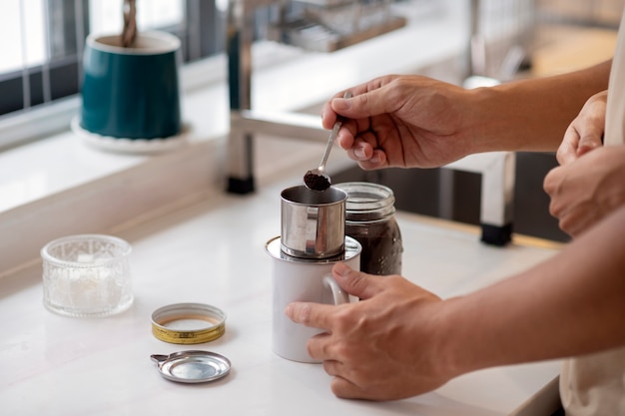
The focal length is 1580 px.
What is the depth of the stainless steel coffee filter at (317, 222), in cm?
142.2
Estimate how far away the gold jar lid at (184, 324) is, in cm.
152.6
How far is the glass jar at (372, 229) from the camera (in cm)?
152.0
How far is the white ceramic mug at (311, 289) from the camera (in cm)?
144.0
